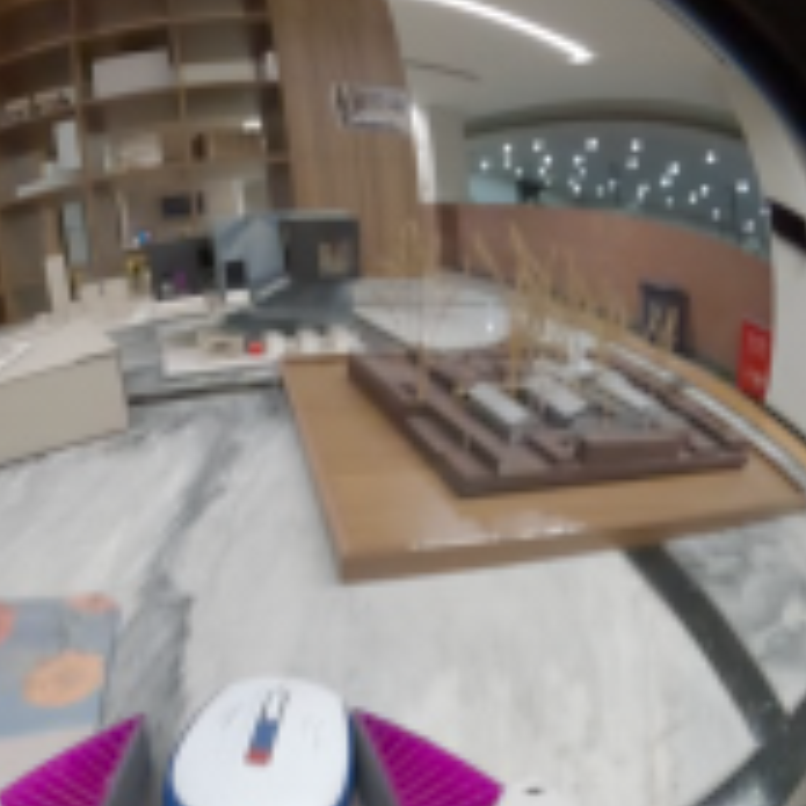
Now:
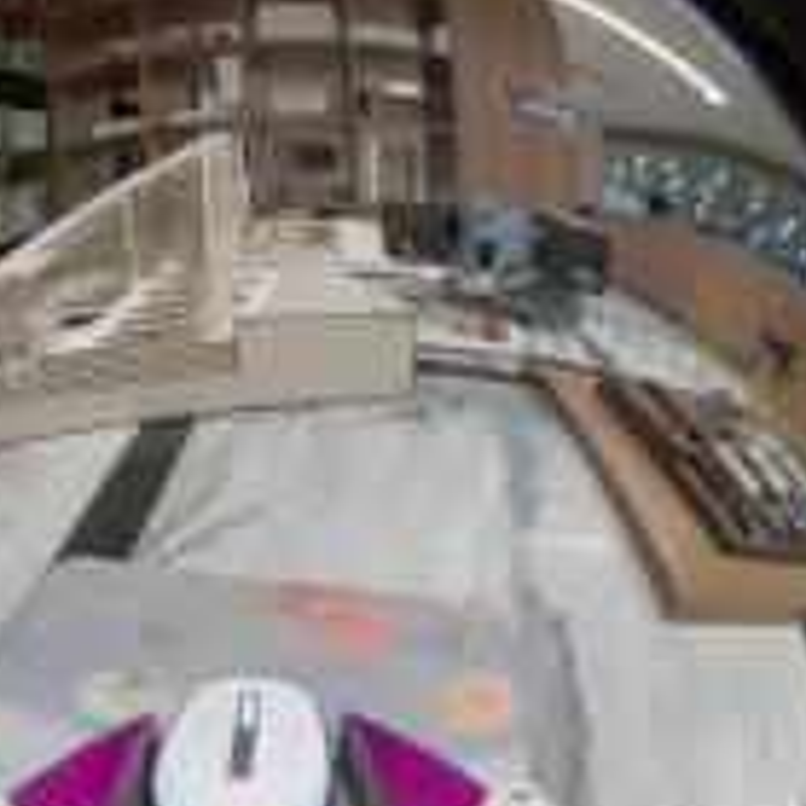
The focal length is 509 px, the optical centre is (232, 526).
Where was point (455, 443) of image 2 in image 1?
[154, 460]
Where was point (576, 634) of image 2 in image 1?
[200, 612]
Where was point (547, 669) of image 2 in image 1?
[151, 648]
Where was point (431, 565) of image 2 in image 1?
[74, 571]
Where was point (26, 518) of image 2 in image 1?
out of view
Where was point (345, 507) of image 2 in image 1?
[24, 536]
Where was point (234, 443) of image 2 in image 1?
out of view
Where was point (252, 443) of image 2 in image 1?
out of view
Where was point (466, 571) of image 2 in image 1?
[103, 571]
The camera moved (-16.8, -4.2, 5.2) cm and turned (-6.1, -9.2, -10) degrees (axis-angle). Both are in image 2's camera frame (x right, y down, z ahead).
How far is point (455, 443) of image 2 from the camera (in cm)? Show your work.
In image 1: (154, 460)
Lens distortion: too large to triangulate
Depth ≈ 39.2 cm
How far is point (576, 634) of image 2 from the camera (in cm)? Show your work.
In image 1: (200, 612)
Lens distortion: too large to triangulate
Depth ≈ 22.8 cm
